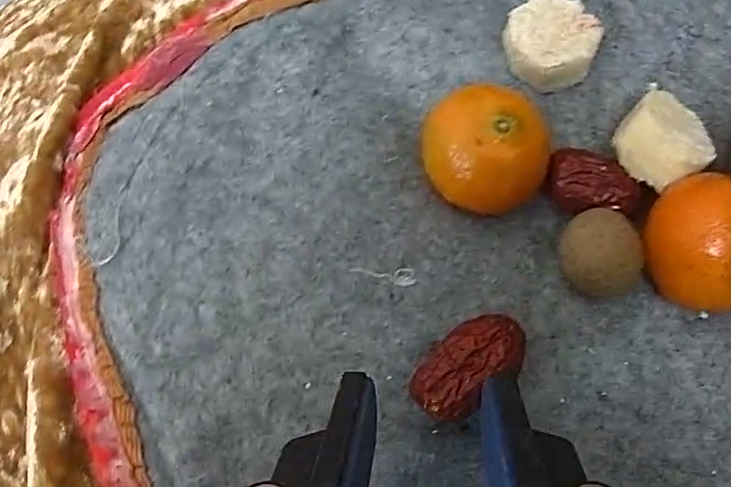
Suppose you tipped the photo onto its side so its top edge faced right. Which of the wrinkled red date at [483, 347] or the orange at [483, 142] would sit nearer the left edge?

The wrinkled red date.

If fog creeps into the image from the bottom edge, which of the wrinkled red date or the orange at [483, 142] is swallowed first?

The wrinkled red date.

